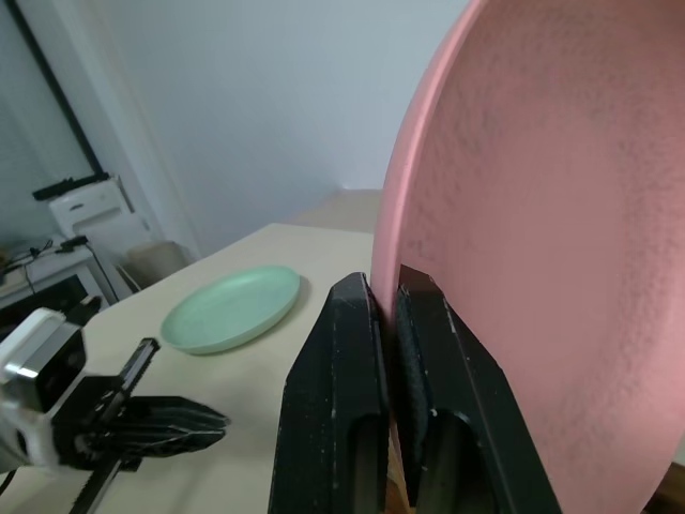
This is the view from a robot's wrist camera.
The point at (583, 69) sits 13.3 cm from the camera.
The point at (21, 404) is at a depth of 22.6 cm.
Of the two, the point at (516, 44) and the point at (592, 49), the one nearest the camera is the point at (516, 44).
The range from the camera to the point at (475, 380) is 6.4 cm.
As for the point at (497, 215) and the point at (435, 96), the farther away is the point at (497, 215).
